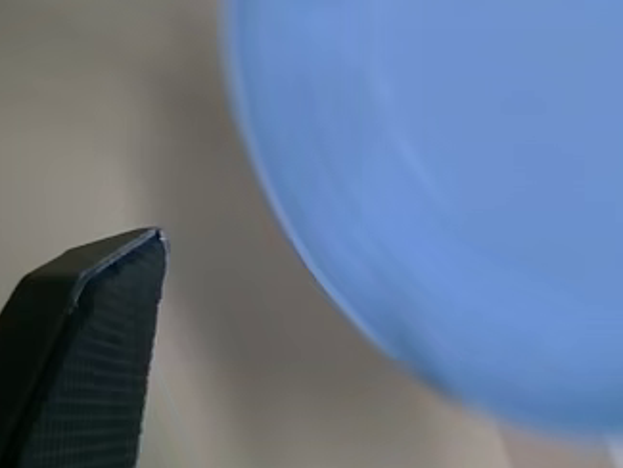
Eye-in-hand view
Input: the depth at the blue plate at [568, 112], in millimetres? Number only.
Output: 189
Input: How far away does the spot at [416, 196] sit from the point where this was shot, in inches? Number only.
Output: 7.1
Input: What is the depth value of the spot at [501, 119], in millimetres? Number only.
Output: 183
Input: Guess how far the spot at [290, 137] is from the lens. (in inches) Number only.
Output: 6.7
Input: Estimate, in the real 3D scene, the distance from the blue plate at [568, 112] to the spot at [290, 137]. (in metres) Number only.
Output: 0.073
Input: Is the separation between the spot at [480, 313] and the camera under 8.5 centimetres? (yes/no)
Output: no
